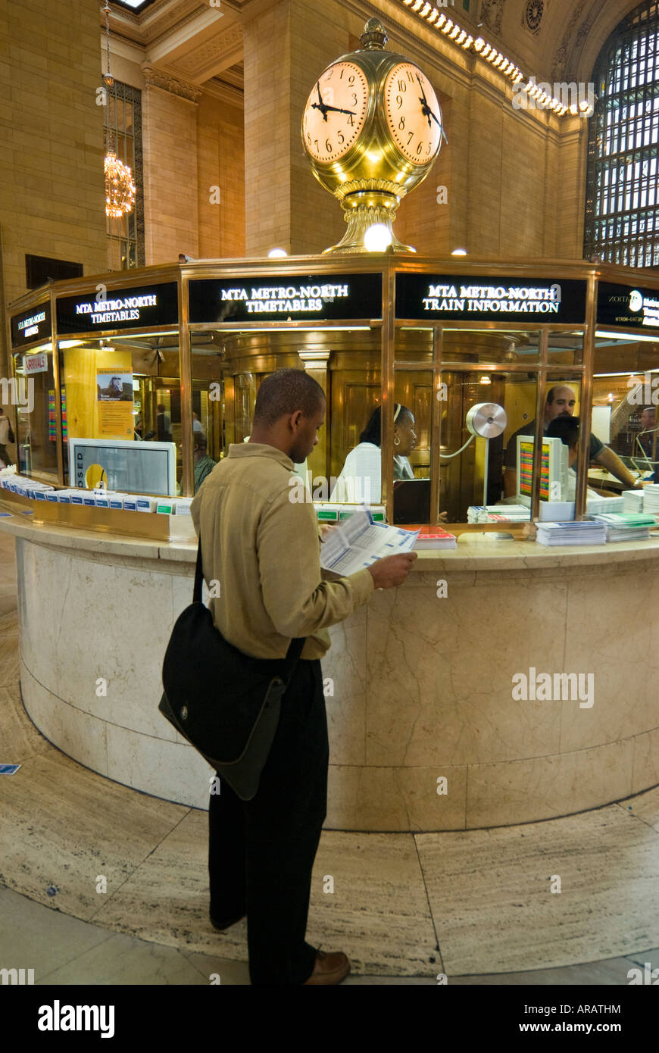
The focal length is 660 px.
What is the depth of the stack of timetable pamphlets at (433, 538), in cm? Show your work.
Edges: (416, 539), (456, 537)
Physical size ~ 21.1 cm
Size in pixels = sqrt((456 - 416)**2 + (539 - 537)**2) = 40 px
Distance from the camera = focal length * physical size / size in pixels = 660 * 21.1 / 40 = 348.2 cm
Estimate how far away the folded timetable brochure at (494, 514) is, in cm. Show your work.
Edges: (466, 514), (530, 513)
Physical size ~ 39.5 cm
Size in pixels = sqrt((530 - 466)**2 + (514 - 513)**2) = 64 px
Distance from the camera = focal length * physical size / size in pixels = 660 * 39.5 / 64 = 407.3 cm
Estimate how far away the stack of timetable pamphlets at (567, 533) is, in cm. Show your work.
Edges: (536, 534), (607, 532)
Physical size ~ 38.8 cm
Size in pixels = sqrt((607 - 536)**2 + (534 - 532)**2) = 71 px
Distance from the camera = focal length * physical size / size in pixels = 660 * 38.8 / 71 = 360.7 cm
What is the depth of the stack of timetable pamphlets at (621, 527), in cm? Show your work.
Edges: (594, 520), (655, 516)
Physical size ~ 34.5 cm
Size in pixels = sqrt((655 - 594)**2 + (520 - 516)**2) = 61 px
Distance from the camera = focal length * physical size / size in pixels = 660 * 34.5 / 61 = 373.3 cm
